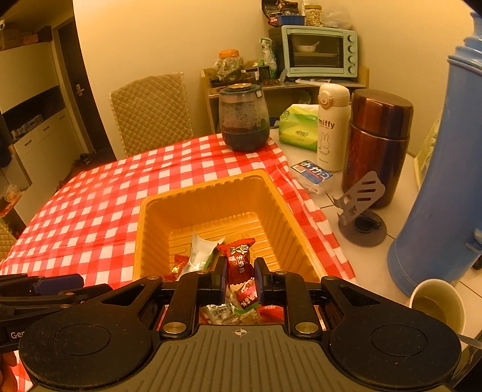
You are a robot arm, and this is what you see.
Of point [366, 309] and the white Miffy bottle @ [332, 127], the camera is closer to point [366, 309].
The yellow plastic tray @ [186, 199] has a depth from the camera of 36 cm.
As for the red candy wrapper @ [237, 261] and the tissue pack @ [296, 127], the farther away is the tissue pack.
